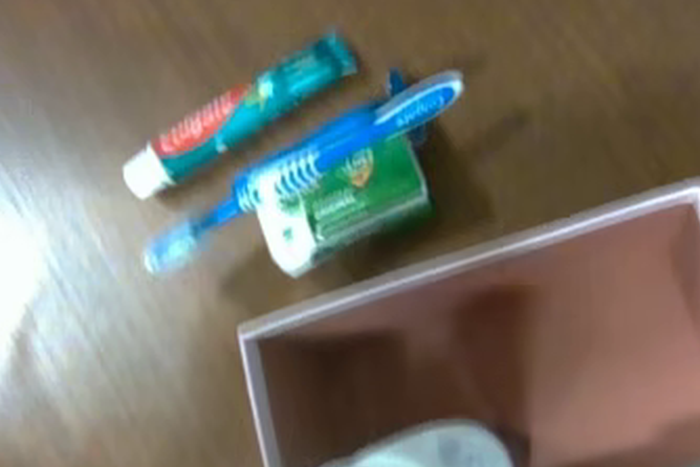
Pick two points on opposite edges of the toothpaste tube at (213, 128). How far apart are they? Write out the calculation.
Real size ≈ 15.0 cm
Opposite edges: (128, 183), (344, 46)
Size in pixels = √((344 - 128)² + (183 - 46)²) = 256 px
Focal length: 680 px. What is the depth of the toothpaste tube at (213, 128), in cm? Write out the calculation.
Distance from the camera = focal length × real size / size in pixels = 680 × 15.0 / 256 = 39.8 cm
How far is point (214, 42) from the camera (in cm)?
41.4
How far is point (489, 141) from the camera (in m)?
0.368
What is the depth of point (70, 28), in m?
0.438
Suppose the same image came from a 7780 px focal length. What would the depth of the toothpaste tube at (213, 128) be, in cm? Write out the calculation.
Distance from the camera = focal length × real size / size in pixels = 7780 × 15.0 / 256 = 455.9 cm
